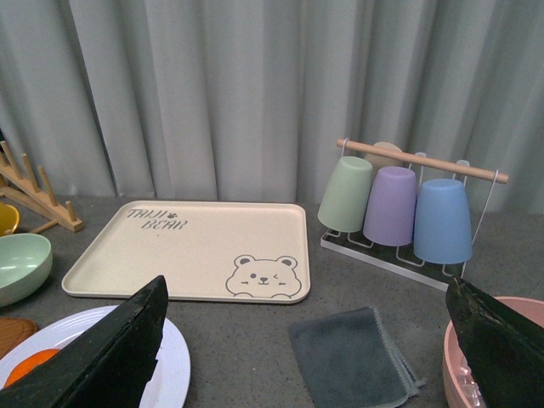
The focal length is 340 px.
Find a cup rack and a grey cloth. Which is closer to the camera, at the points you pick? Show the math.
Cup rack: at (397, 259), depth: about 55.7 cm
Grey cloth: at (352, 367), depth: about 38.8 cm
Comparison: 38.8 < 55.7
Answer: grey cloth
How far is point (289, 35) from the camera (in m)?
0.58
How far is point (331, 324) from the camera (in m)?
0.44
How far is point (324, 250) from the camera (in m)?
0.60
